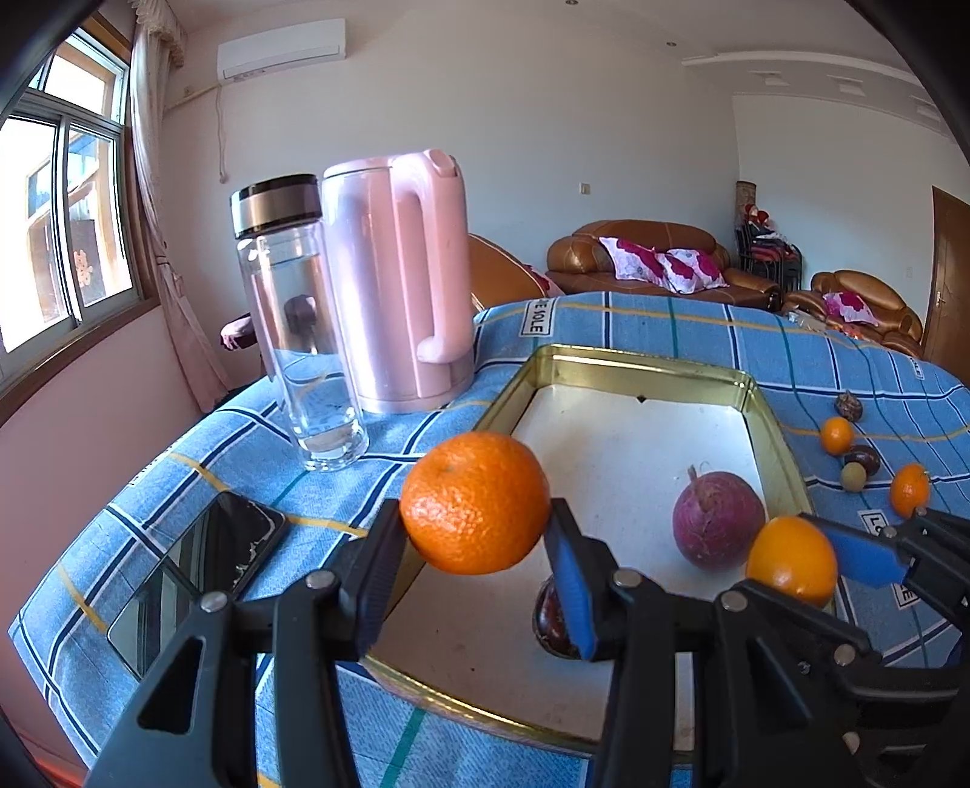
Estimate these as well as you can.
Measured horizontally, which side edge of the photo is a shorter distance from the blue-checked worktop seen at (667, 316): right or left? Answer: right
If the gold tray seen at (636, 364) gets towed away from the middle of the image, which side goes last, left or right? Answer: left
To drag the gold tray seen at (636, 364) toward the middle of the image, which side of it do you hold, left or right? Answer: left
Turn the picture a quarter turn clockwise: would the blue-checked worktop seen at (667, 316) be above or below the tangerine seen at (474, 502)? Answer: below
